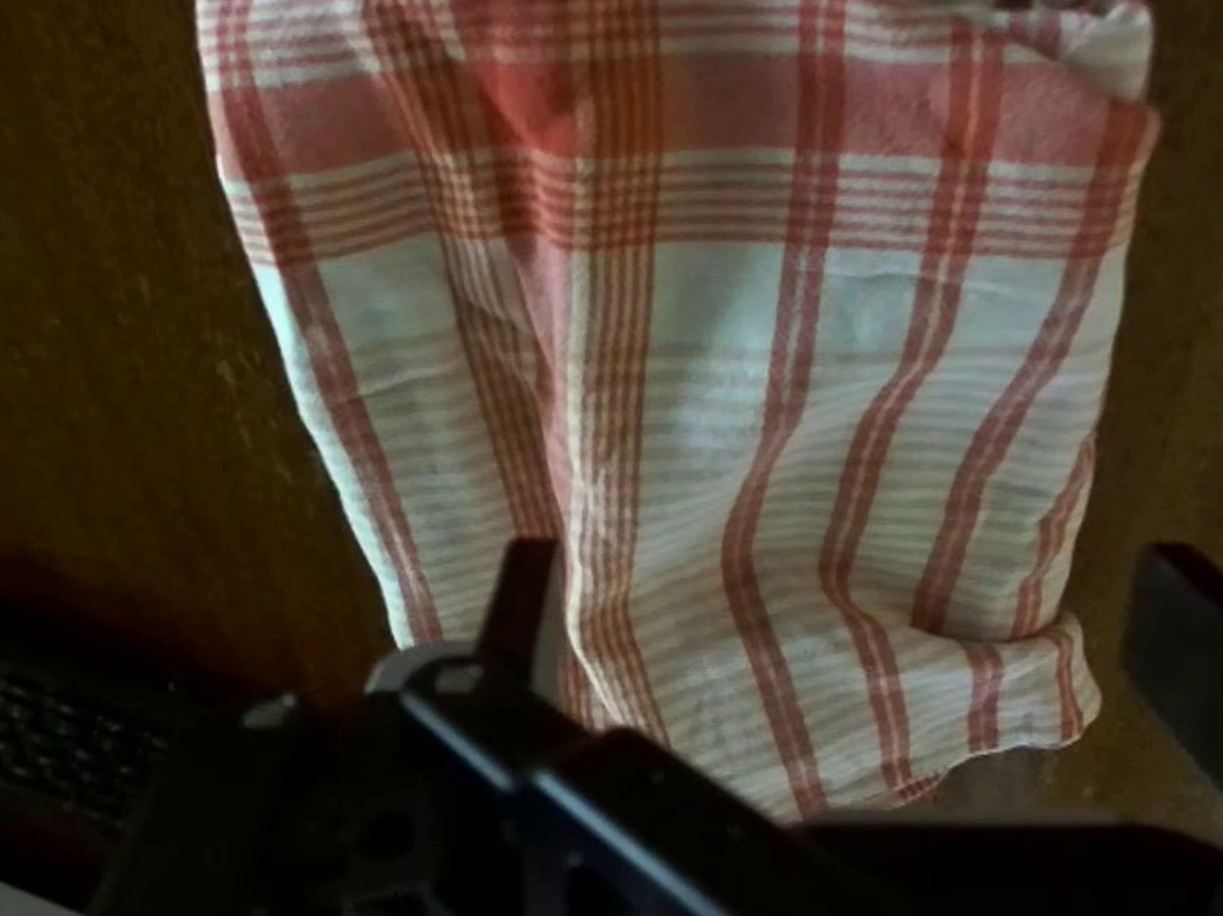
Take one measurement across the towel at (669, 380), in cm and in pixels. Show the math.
Actual size ≈ 19.2 cm
Endpoints: (289, 380), (1105, 380)
Size in pixels = 1105 - 289 = 816 px
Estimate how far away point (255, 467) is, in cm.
36.6
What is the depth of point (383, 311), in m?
0.253
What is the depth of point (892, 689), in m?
0.294
